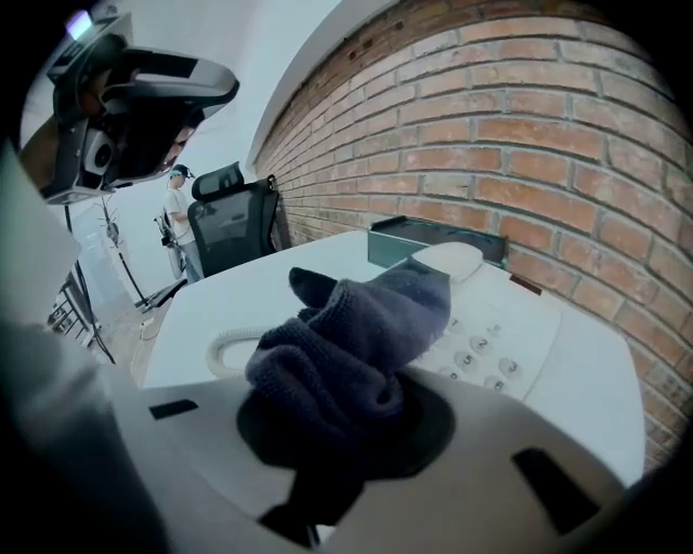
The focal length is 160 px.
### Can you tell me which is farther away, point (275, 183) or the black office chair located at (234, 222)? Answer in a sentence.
Of point (275, 183) and the black office chair located at (234, 222), the more remote from the camera is point (275, 183).

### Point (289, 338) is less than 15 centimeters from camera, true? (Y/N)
Y

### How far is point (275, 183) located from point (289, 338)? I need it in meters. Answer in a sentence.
The distance separating point (275, 183) and point (289, 338) is roughly 1.667 meters.

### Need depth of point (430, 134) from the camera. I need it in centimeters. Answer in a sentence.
Relative to the camera, point (430, 134) sits at a depth of 27.3 centimeters.

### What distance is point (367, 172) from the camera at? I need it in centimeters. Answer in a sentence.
Along the camera's viewing axis, point (367, 172) is 46.4 centimeters out.

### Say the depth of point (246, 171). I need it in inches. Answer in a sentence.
Measured from the camera, point (246, 171) is 80.1 inches away.

